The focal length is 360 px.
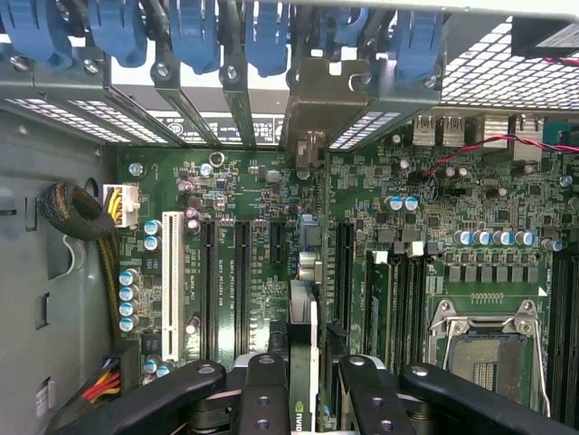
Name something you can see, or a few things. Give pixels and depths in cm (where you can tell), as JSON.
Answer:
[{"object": "green motherboard", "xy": [252, 198], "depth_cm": 21.7}, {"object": "thin dark gpu card", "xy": [306, 317]}]

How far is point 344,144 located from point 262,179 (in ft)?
0.177

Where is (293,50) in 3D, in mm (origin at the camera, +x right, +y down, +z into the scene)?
(1, -51, 105)

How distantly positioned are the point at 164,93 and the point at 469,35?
0.311 ft

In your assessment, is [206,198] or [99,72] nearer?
[99,72]

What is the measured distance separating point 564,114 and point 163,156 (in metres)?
0.230

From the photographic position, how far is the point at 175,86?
10.7 cm

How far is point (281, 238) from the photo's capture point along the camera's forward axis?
0.713 feet

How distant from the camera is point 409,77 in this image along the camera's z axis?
4.10 inches

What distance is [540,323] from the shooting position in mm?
231

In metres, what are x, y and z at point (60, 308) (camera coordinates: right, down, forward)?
(-0.108, 0.041, 0.167)

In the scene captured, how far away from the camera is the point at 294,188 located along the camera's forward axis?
8.60 inches

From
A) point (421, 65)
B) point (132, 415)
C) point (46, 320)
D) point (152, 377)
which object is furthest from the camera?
point (152, 377)

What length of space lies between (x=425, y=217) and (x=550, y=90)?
92 mm

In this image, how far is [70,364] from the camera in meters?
0.175

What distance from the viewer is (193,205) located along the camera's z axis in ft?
0.701

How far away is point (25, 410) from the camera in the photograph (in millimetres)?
145

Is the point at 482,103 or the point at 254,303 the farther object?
the point at 254,303
